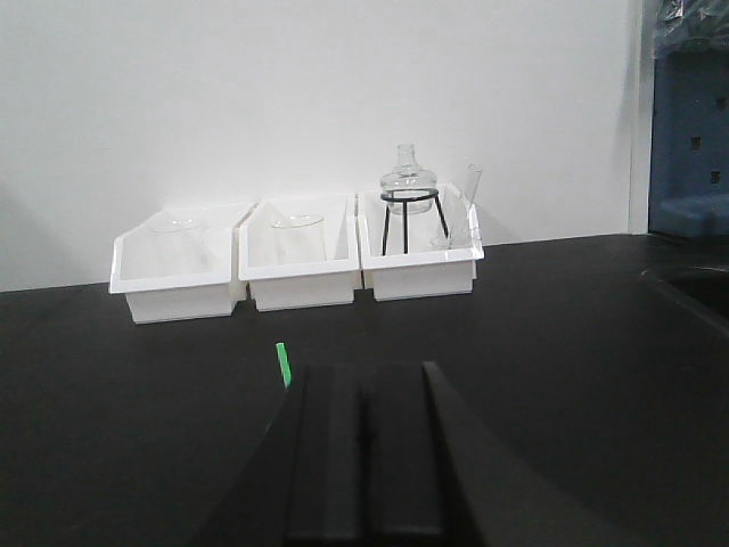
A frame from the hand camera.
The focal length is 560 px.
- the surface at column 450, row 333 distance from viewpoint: 63.6 cm
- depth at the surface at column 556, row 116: 89.0 cm
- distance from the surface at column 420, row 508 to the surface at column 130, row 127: 92.5 cm
